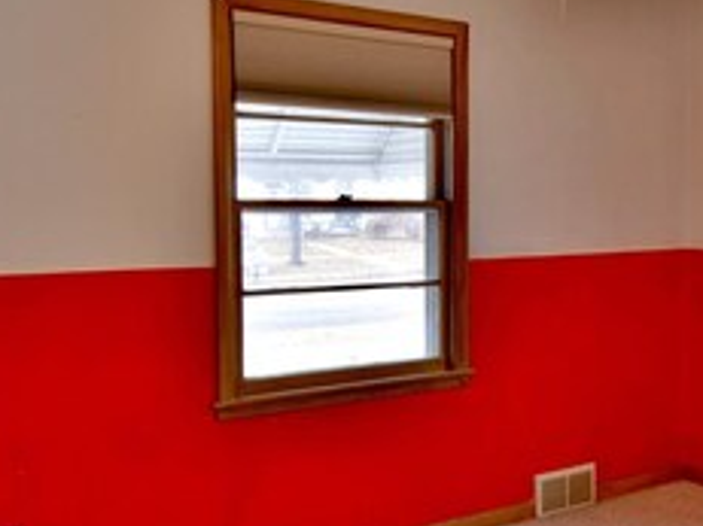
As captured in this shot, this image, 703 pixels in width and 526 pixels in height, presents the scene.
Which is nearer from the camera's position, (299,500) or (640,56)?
(299,500)

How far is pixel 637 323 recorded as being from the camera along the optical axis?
4415 mm

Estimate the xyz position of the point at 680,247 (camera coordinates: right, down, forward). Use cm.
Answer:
(161, -7, 452)

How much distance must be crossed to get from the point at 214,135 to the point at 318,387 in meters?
0.98

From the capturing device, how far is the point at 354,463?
3752 millimetres

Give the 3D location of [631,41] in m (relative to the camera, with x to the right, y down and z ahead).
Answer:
(1.29, -1.02, 4.32)

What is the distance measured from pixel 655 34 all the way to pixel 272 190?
204 centimetres

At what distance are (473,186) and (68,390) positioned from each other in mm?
1715

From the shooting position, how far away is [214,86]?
3.42 metres

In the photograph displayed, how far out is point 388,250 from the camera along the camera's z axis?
3862mm

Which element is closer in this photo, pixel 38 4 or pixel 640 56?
pixel 38 4

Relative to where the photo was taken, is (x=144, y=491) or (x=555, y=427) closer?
(x=144, y=491)

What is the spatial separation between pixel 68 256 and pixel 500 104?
1810mm

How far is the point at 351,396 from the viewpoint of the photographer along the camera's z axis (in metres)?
3.67

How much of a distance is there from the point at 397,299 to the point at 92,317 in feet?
3.90

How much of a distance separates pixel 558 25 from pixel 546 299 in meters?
1.19

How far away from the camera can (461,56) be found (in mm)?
3885

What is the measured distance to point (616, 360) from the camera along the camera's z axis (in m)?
4.36

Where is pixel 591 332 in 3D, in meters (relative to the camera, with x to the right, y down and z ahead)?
(1.11, 0.32, 4.29)

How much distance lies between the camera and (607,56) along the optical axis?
168 inches

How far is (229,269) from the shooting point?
11.3 ft
